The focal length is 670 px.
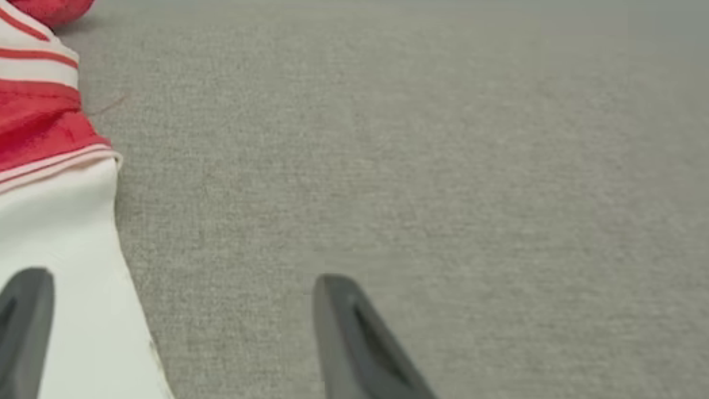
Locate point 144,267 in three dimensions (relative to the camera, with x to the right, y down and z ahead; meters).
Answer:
(-0.061, 0.019, 0.187)

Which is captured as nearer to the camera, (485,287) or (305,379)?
(305,379)

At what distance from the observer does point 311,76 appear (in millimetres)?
296

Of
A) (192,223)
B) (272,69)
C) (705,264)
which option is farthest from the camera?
(272,69)

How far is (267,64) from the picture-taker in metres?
0.30

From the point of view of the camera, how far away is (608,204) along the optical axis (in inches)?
10.14

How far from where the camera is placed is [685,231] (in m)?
0.25

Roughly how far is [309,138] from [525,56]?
144 millimetres

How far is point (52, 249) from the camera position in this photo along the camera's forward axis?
0.583ft

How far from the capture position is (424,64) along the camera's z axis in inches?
12.81

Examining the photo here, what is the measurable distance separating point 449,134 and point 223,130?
3.47 inches

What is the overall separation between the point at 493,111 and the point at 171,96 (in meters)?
0.13

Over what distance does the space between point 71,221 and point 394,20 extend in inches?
9.10

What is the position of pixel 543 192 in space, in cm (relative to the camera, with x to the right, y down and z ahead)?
(6.4, -0.2, 25.5)

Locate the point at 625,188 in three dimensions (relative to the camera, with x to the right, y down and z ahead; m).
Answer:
(0.095, -0.003, 0.269)

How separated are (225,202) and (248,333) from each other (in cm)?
5.5

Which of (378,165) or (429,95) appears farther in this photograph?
(429,95)

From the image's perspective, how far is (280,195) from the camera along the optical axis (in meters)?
0.22

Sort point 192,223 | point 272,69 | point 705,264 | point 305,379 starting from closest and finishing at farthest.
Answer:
point 305,379 → point 192,223 → point 705,264 → point 272,69

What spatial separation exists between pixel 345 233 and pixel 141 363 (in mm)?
83

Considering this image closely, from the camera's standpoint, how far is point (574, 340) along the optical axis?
20.2cm

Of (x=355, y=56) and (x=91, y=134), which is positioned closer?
(x=91, y=134)

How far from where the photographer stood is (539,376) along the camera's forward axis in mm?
189
